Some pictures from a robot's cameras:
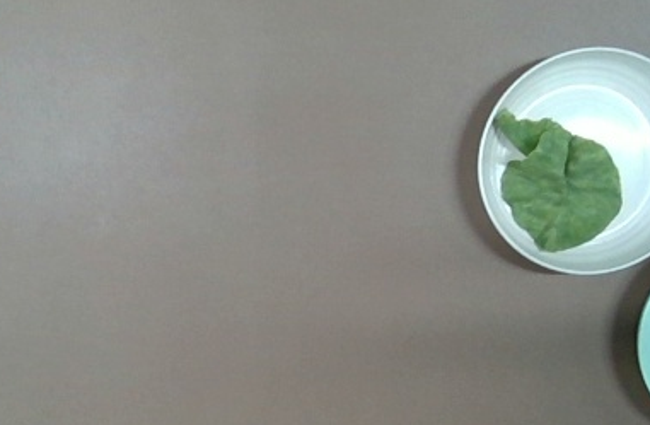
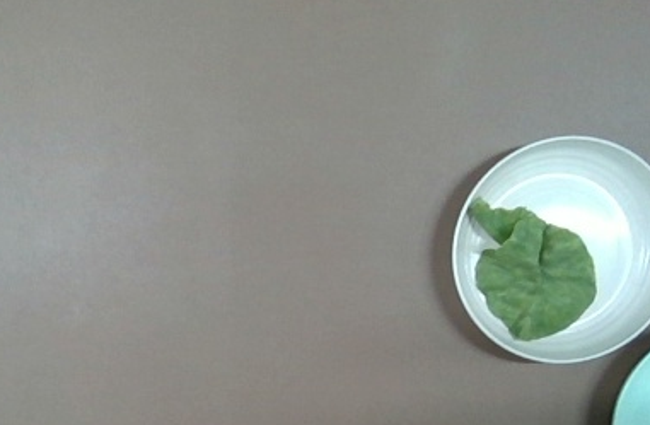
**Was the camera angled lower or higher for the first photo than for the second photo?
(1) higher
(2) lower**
2

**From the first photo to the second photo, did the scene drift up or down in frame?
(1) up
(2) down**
2

